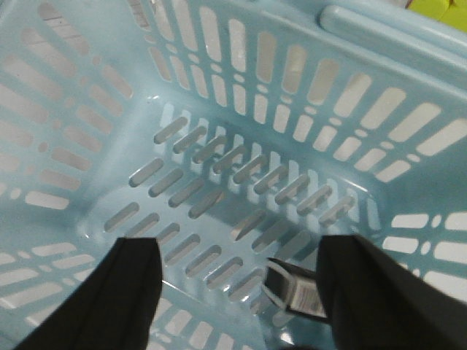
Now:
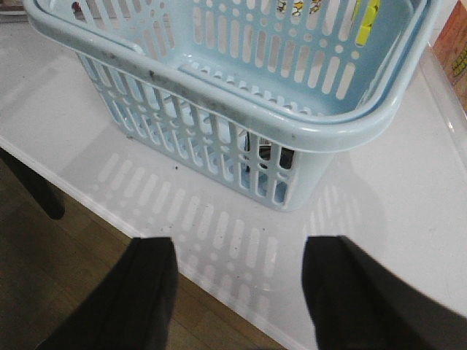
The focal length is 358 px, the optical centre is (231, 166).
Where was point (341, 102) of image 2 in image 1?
[383, 182]
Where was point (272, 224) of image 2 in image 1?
out of view
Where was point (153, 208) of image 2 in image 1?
out of view
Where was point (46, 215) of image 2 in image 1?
hidden
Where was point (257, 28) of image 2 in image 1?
[254, 91]
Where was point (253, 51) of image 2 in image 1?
[250, 108]
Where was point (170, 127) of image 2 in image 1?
hidden
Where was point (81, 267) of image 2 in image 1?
hidden
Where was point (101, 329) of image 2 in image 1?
on the gripper
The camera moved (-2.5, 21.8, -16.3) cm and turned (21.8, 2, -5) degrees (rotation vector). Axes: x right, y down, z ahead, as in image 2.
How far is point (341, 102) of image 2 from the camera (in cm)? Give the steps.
Match in image 1: (383, 182)
Lens distortion: small
Corrected for the turn = (383, 182) rotated by (-21.8, -2, 5) degrees = (375, 341)
Parallax in y = 341 − 102 = 239 px
Pixels from centre = 341 − 166 = 175 px
Depth = (focal length × move down − pixels from centre × move ahead) ÷ parallax = (358 × 21.8 − 175 × (-16.3)) ÷ 239 = (7804.4 − (-2852.5)) ÷ 239 = 10656.9 ÷ 239 = 44.6 cm
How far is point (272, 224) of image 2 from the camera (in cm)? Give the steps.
Match in image 1: out of view, so can't triangulate
Depth by eye ≈ 38.7 cm
